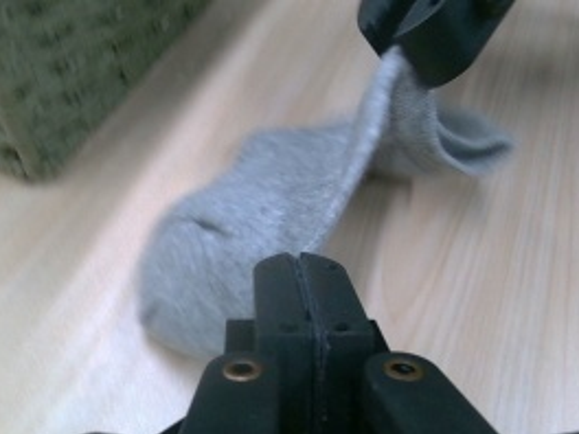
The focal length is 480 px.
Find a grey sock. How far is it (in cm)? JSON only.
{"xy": [264, 213], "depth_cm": 15.9}
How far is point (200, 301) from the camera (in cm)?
13.3
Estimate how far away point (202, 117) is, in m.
0.196
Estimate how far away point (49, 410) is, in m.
0.131
